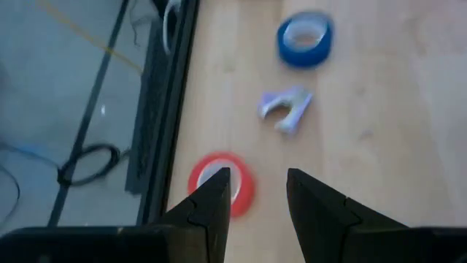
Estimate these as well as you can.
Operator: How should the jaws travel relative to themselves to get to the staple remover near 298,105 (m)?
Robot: Move 0.051m right, 0.002m up and 0.131m forward.
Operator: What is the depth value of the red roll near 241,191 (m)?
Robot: I'd say 0.205m.
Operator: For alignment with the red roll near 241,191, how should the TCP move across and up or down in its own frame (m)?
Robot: The gripper should go 0.005m left and 0.062m down.
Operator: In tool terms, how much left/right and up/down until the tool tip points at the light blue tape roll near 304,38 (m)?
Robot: Move 0.063m right and 0.065m up.
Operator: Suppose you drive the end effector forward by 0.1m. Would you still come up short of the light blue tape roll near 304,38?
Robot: yes
